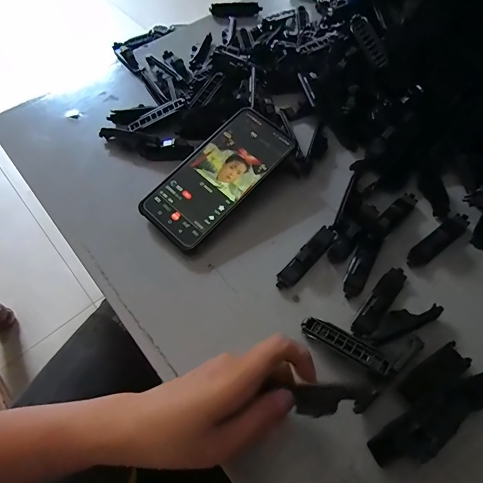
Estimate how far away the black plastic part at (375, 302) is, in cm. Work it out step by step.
Edge pixels: (400, 268), (356, 336)
Physical size across the line of sight ≈ 7.2 cm
Size in pixels = √((400 − 356)² + (336 − 268)²) = 81 px
Focal length ≈ 350 px
Distance = focal length × physical size / size in pixels = 350 × 7.2 / 81 = 31.1 cm
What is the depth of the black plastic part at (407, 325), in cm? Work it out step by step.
Edge pixels: (366, 339), (441, 306)
Physical size across the line of sight ≈ 7.0 cm
Size in pixels = √((441 − 366)² + (339 − 306)²) = 82 px
Distance = focal length × physical size / size in pixels = 350 × 7.0 / 82 = 29.9 cm
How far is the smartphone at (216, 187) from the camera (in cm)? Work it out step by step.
Edge pixels: (161, 231), (270, 122)
Physical size across the line of sight ≈ 16.4 cm
Size in pixels = √((270 − 161)² + (231 − 122)²) = 154 px
Distance = focal length × physical size / size in pixels = 350 × 16.4 / 154 = 37.3 cm
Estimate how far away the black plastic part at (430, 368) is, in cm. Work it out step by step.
Edge pixels: (407, 401), (468, 357)
Physical size across the line of sight ≈ 6.0 cm
Size in pixels = √((468 − 407)² + (401 − 357)²) = 75 px
Distance = focal length × physical size / size in pixels = 350 × 6.0 / 75 = 28.0 cm
